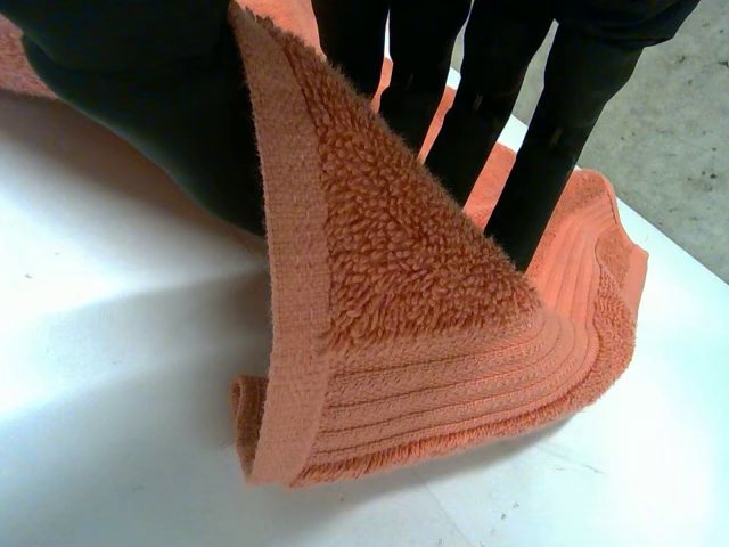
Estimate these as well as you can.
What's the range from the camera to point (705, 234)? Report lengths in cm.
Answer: It's 51.6 centimeters away.
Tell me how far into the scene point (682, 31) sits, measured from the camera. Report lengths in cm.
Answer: 49.6 centimeters from the camera.
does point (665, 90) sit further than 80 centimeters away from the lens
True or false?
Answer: False
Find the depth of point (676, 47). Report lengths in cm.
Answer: 50.2 centimeters or so.
